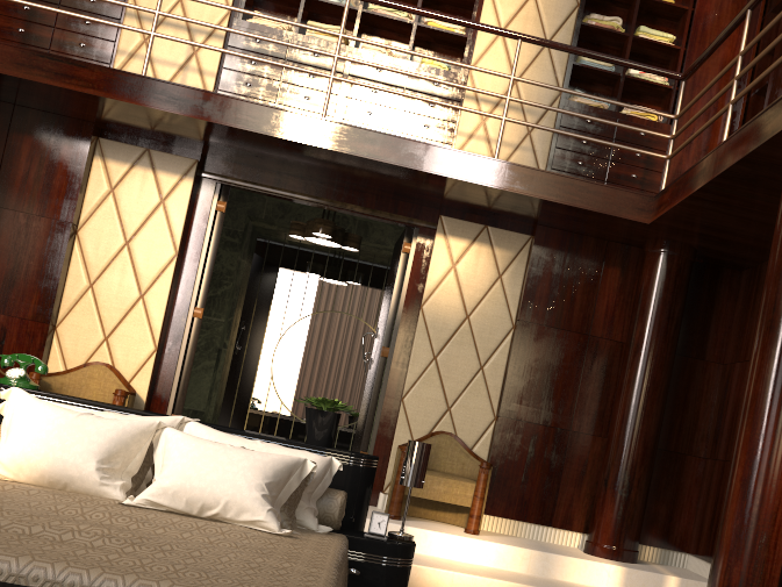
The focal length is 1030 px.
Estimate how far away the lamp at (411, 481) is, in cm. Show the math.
Edge pixels: (419, 440), (399, 539)
Actual size ≈ 39.7 cm
Size in pixels = √((419 - 399)² + (539 - 440)²) = 101 px
Depth = focal length · actual size / size in pixels = 1030 · 39.7 / 101 = 404.9 cm
